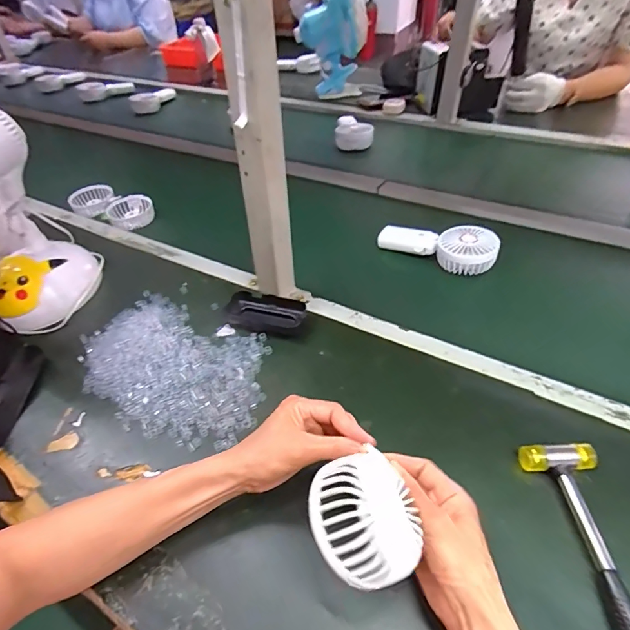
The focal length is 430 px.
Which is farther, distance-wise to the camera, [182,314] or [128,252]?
[128,252]

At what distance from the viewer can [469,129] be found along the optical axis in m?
1.08

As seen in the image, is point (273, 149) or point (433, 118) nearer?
point (273, 149)

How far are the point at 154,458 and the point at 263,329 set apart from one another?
0.21m

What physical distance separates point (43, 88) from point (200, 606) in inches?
68.60

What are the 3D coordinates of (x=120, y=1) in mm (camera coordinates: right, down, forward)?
(-807, -1287, 1786)

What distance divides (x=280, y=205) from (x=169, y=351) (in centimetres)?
23.6

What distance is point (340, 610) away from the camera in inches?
13.50

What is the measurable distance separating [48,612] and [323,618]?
896mm

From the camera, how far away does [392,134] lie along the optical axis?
3.744 feet

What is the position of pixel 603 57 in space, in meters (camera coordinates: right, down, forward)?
(0.726, -0.649, 1.169)

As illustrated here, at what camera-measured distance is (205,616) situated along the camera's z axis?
13.47 inches

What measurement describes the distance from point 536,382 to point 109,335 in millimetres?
540

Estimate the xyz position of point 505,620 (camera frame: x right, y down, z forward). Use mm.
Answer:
(126, 202, 279)

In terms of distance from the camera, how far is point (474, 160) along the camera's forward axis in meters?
1.13

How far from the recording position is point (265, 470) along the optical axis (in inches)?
14.01

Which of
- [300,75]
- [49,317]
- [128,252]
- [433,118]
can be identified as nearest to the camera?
[49,317]

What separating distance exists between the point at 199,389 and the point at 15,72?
5.965 feet

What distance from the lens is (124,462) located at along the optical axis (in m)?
0.44

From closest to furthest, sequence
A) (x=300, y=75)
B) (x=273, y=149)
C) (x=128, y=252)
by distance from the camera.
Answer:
(x=273, y=149) → (x=128, y=252) → (x=300, y=75)

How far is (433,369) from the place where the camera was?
52.0 centimetres

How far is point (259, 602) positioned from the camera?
35.0 centimetres
